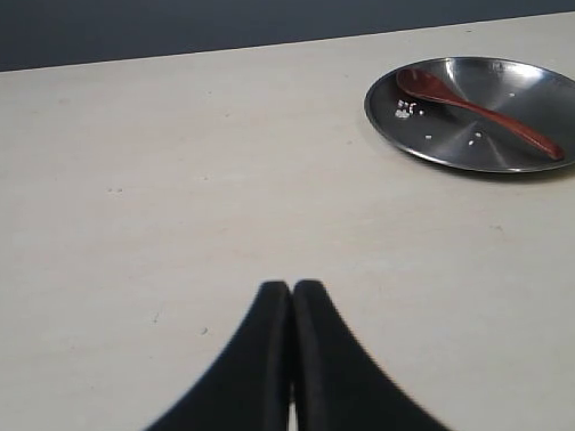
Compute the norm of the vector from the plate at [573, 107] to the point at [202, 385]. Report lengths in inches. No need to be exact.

It's about 19 in.

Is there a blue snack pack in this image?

no

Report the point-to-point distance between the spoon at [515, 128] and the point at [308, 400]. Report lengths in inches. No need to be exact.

roughly 17 in

